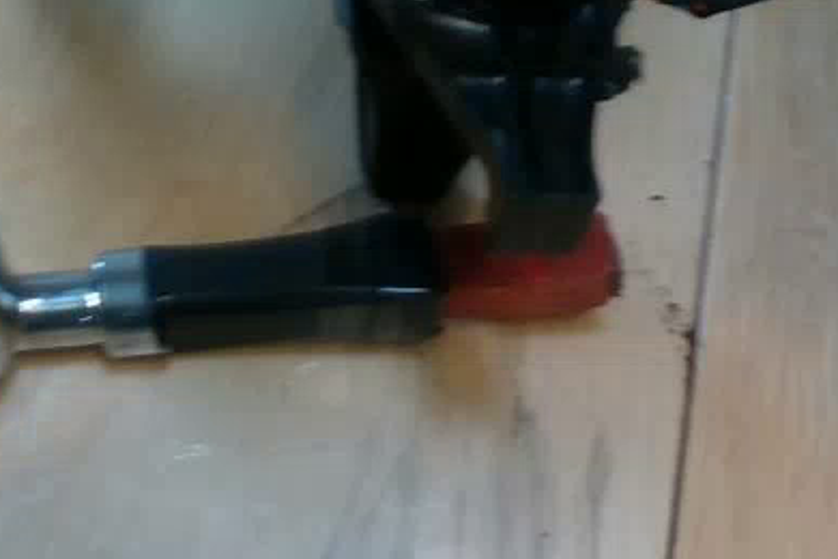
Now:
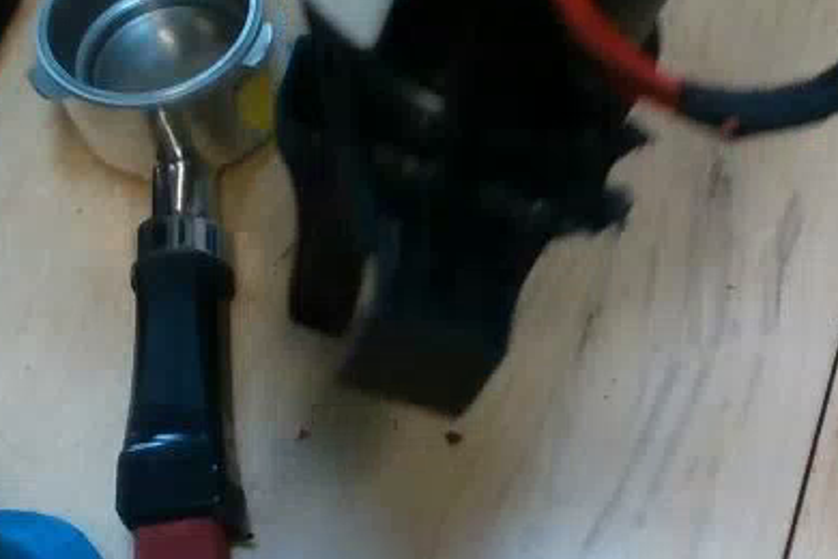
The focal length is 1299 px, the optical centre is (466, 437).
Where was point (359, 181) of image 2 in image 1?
moved
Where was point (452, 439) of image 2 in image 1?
out of view
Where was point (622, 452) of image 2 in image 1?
out of view
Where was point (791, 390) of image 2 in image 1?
out of view
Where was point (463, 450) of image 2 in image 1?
out of view
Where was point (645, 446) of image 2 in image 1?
out of view
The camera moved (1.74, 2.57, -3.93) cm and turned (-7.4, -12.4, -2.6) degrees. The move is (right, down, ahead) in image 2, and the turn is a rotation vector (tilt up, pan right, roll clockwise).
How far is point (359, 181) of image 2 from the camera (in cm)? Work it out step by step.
In image 1: it moved, so can't triangulate
Depth ≈ 20.0 cm
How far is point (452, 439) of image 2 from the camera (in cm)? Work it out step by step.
In image 1: out of view, so can't triangulate
Depth ≈ 33.3 cm
